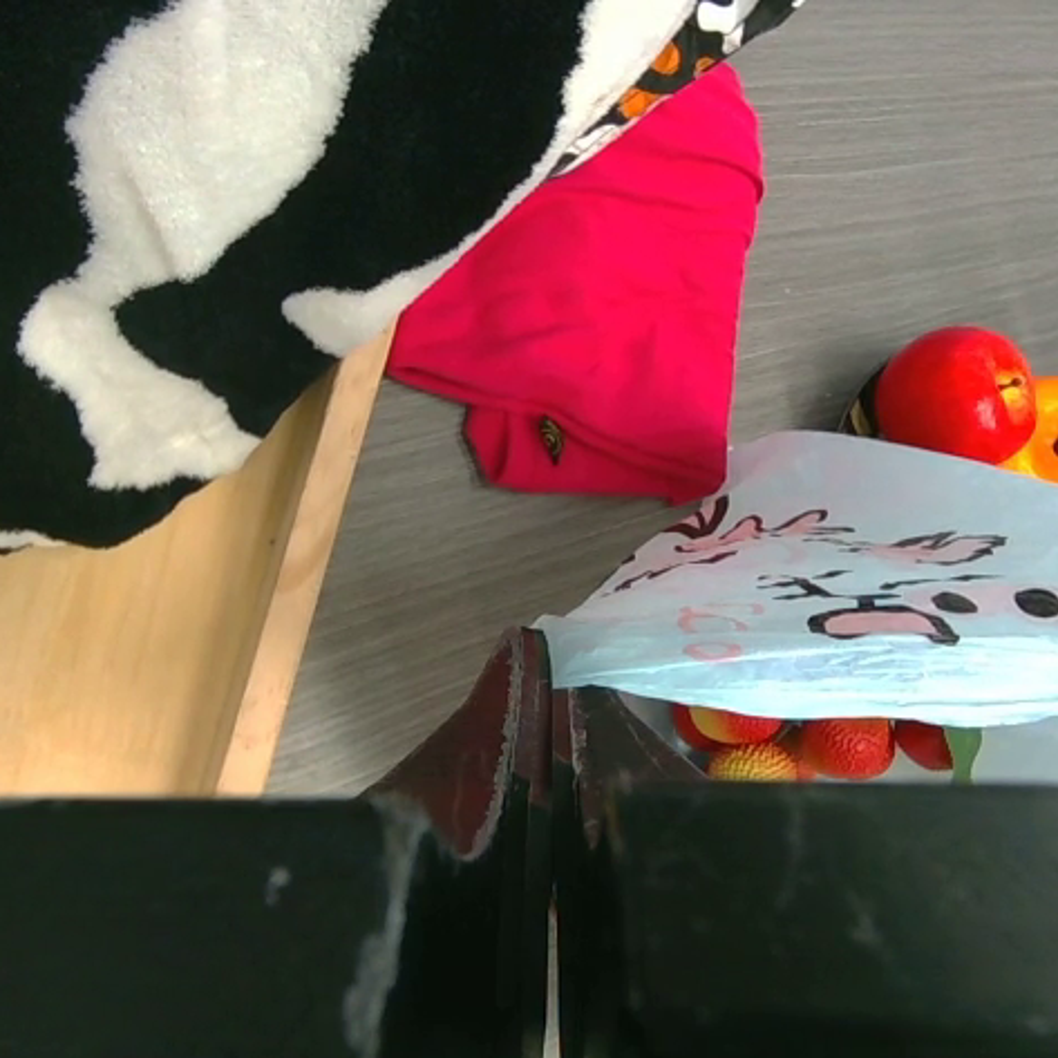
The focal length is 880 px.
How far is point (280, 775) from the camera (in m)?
0.354
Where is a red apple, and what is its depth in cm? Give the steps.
Position in the image: (956, 392)
Endpoints: (881, 373), (1036, 407)
Apparent size = √((1036 - 881)² + (407 - 373)²) = 159 px
True size ≈ 7.9 cm
Depth = focal length × true size / apparent size = 880 × 7.9 / 159 = 43.7 cm
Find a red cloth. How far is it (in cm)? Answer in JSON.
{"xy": [582, 325], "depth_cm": 41.2}
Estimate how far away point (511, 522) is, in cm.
40.9
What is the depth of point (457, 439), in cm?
40.3
